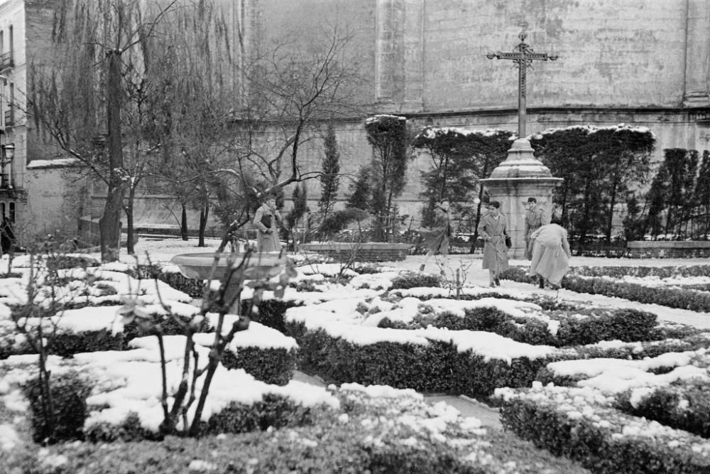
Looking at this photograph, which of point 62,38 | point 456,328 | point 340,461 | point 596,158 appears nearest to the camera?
point 340,461

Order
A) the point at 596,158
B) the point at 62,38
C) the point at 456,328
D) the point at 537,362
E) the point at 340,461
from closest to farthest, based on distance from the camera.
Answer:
1. the point at 340,461
2. the point at 537,362
3. the point at 456,328
4. the point at 62,38
5. the point at 596,158

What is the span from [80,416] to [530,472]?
271 centimetres

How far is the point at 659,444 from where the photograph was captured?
4.20 meters

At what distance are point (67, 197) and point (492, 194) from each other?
19.0m

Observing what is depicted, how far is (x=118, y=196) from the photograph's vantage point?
57.2 feet

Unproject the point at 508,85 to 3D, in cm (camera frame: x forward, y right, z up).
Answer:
(2912, 545, 538)

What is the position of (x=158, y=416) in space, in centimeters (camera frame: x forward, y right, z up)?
(459, -110, -101)

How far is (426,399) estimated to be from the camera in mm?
6969

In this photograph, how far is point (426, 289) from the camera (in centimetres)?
1101

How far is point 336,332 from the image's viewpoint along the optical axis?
24.9 ft

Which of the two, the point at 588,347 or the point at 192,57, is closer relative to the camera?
the point at 588,347

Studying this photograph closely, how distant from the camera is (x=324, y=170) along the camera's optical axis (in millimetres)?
28609

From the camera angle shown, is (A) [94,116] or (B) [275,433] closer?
(B) [275,433]

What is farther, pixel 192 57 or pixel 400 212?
pixel 400 212

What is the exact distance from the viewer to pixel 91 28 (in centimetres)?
1802

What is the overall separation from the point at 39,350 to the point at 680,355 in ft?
15.1

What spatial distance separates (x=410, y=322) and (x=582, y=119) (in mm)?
21668

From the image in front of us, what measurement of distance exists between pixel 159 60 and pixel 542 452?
16388 millimetres

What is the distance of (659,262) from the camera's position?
2041cm

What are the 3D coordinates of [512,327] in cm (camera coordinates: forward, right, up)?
(831, 161, -92)

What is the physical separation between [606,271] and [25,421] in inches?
517

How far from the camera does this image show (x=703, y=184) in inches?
946
